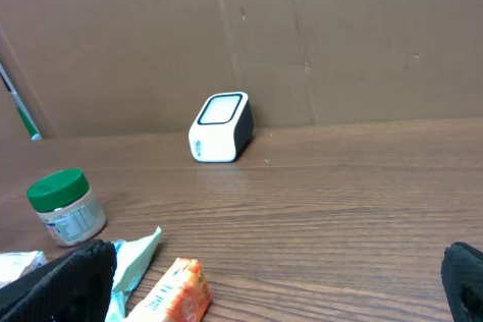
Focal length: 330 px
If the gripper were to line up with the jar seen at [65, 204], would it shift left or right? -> left
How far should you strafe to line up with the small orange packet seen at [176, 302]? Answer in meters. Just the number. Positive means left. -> 0.089
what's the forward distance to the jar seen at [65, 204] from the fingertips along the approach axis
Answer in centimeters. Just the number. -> 26.4
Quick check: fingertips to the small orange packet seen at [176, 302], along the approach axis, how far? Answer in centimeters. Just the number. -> 11.4
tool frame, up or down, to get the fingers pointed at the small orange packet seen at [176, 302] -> down
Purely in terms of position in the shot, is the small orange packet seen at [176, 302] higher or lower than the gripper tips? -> lower
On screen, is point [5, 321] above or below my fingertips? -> below
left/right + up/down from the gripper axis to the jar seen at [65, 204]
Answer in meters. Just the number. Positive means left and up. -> (0.276, -0.175)
